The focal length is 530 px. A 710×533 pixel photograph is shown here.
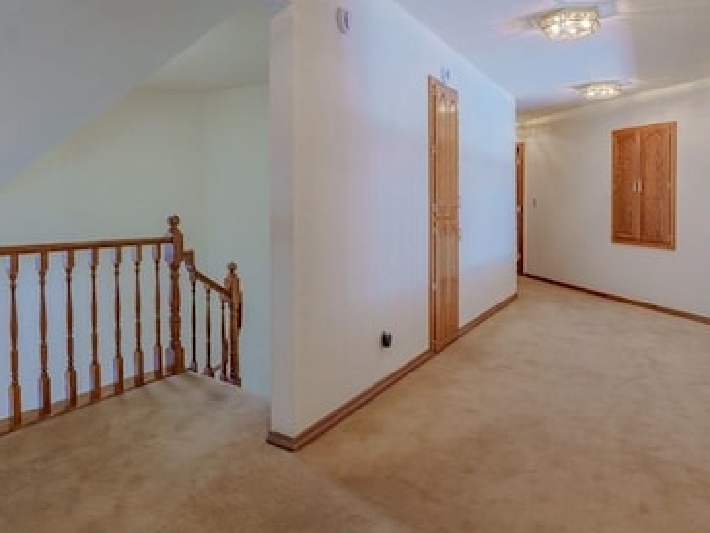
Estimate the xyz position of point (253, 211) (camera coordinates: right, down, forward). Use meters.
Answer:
(-1.04, -0.57, 5.23)

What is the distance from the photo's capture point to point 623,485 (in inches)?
92.9

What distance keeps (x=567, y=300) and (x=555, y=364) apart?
2763 millimetres

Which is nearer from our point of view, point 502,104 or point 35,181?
point 35,181

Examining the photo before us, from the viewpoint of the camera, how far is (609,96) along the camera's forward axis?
20.0ft

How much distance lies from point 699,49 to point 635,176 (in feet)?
6.70

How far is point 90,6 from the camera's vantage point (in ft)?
8.19

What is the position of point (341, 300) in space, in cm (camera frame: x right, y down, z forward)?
(-9, 16, 273)

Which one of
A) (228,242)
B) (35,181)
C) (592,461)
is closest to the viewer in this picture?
(592,461)

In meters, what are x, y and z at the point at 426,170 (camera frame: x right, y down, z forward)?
(0.46, -0.68, 3.78)

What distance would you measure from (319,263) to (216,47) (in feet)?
7.36

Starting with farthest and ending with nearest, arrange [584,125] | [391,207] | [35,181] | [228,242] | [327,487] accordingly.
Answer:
[584,125] → [228,242] → [35,181] → [391,207] → [327,487]

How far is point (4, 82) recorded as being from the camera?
9.12 feet

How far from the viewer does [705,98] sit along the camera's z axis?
18.6ft

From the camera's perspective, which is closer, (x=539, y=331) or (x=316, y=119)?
(x=316, y=119)

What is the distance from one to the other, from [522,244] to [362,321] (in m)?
6.15

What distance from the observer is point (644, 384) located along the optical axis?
368 centimetres

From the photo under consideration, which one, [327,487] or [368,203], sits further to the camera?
[368,203]

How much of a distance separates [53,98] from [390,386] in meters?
2.81

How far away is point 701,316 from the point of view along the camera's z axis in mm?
5692

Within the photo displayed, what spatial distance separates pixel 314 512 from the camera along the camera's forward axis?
77.1 inches

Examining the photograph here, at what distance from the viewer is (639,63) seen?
489 cm

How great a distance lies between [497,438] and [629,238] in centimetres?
461
